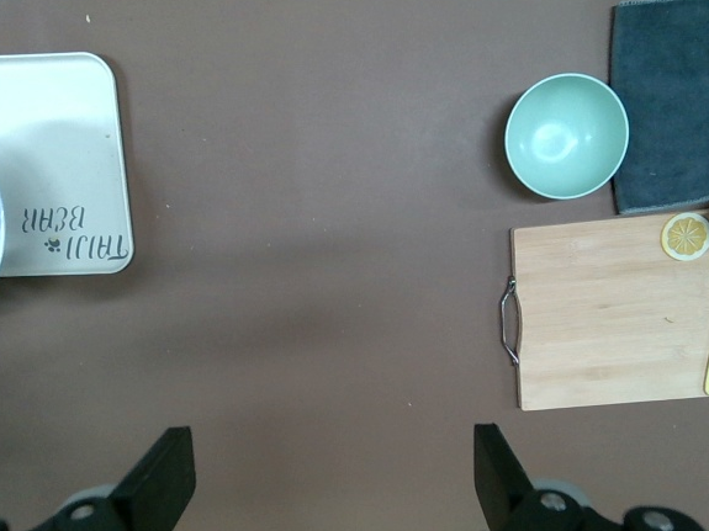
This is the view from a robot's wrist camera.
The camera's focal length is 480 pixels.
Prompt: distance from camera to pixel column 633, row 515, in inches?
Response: The camera is 3.8 in from pixel column 633, row 515.

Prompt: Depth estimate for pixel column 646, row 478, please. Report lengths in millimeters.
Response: It's about 619 mm away.

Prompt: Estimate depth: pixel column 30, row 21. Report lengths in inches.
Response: 22.4 in or so.

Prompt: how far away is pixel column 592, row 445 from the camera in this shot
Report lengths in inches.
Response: 24.3 in.

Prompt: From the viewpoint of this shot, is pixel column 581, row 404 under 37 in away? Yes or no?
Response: yes

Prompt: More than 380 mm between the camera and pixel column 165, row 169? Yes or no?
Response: yes

